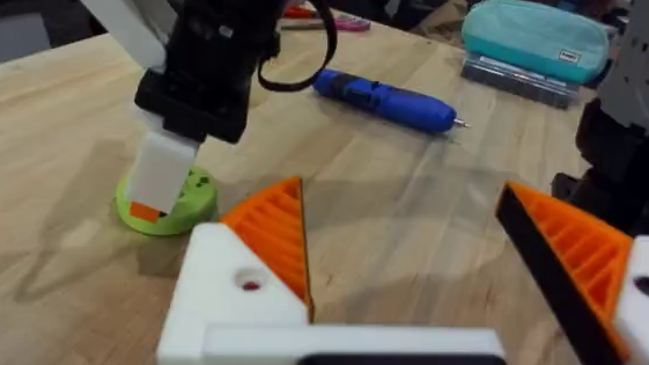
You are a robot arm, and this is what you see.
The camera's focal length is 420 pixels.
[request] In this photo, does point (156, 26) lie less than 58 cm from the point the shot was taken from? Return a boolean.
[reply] true
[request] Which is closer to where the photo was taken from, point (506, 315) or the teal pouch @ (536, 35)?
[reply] point (506, 315)
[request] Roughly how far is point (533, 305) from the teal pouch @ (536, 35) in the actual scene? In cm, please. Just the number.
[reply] 54.2
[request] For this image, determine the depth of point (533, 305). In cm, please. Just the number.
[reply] 37.8
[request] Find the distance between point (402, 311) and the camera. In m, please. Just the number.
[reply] 0.347
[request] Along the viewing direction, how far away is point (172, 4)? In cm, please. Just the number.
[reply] 67.4
